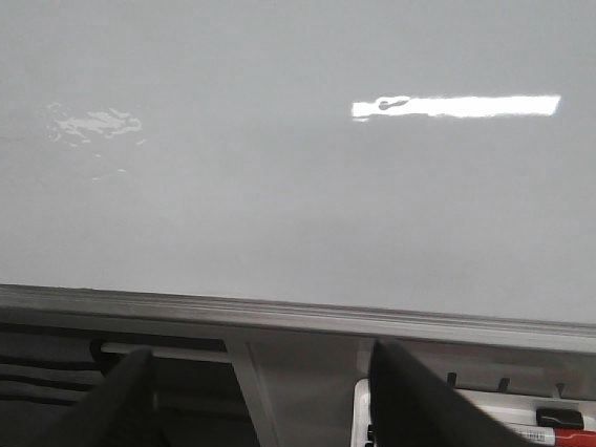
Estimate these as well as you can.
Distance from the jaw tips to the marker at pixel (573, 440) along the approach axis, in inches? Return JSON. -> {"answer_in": 8.7}
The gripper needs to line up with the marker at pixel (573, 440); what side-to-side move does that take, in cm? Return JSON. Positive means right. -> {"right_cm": 24.2}
